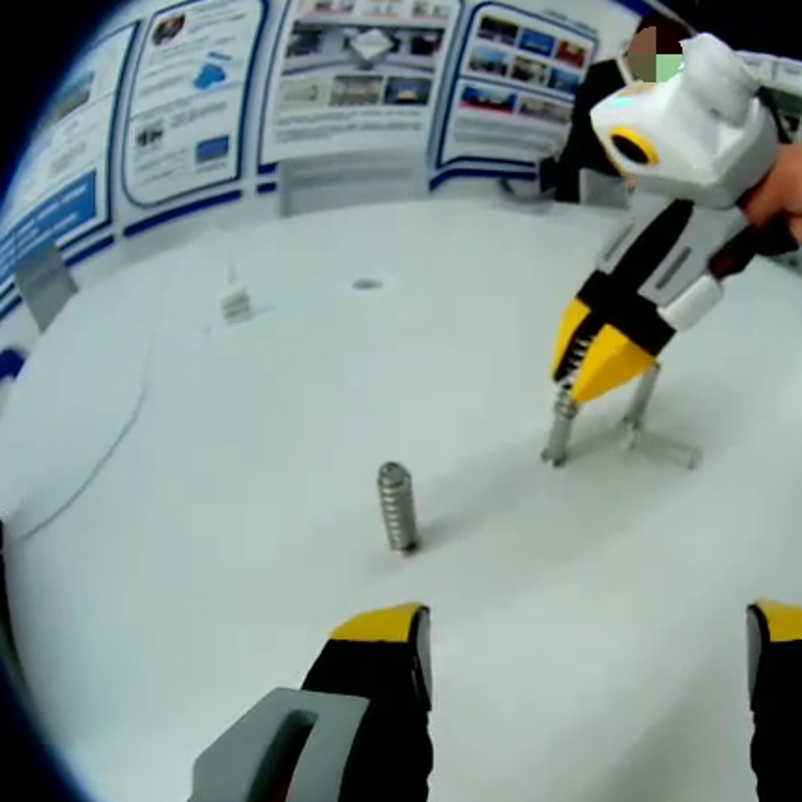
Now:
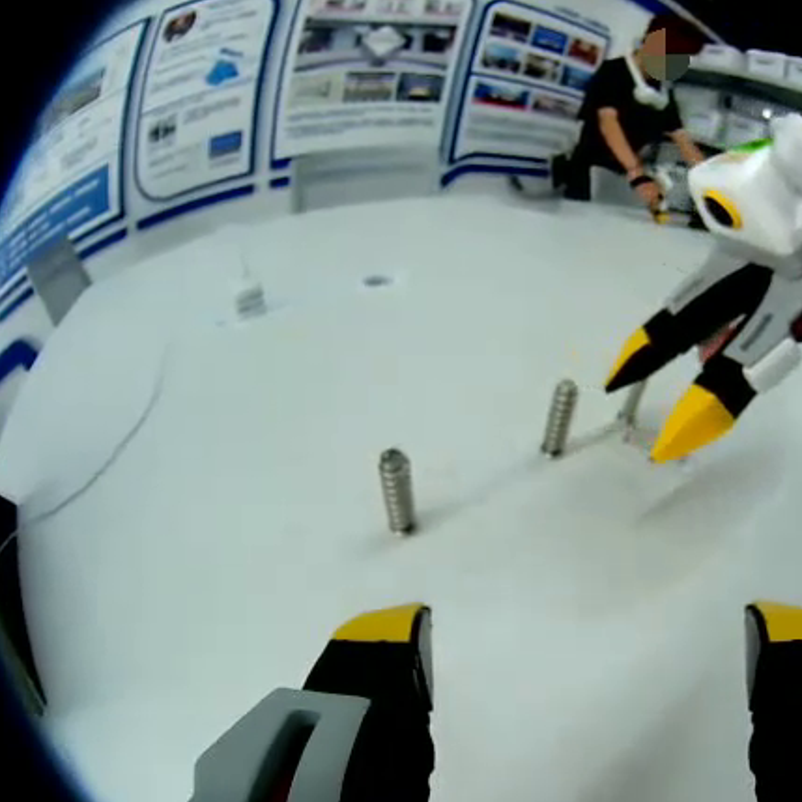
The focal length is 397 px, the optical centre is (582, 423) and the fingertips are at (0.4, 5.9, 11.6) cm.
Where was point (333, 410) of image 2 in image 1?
[325, 420]
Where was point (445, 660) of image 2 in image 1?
[444, 663]
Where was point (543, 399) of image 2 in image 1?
[545, 406]
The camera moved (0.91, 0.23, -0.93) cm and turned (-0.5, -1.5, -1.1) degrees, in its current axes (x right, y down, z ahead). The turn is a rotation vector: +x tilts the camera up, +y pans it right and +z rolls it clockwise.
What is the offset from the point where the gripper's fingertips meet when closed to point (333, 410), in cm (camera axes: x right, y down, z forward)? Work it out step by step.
Match in image 1: (325, 420)
Lens distortion: too large to triangulate
Estimated depth ≈ 25.5 cm
Right of the camera ≈ -18.6 cm
Down from the camera ≈ -1.0 cm
From the fingertips = (right, down, depth) − fingertips = (-18.6, -1.0, 25.5) − (0.4, 5.9, 11.6) = (-19.0, -6.9, 13.9) cm
Between the fingers? no
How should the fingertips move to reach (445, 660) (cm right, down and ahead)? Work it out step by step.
Match in image 1: (444, 663)
Lens distortion: too large to triangulate
Estimated depth ≈ 15.4 cm
Right of the camera ≈ -6.4 cm
Down from the camera ≈ 11.1 cm
From the fingertips = (right, down, depth) − fingertips = (-6.4, 11.1, 15.4) − (0.4, 5.9, 11.6) = (-6.8, 5.2, 3.8) cm
Between the fingers? no
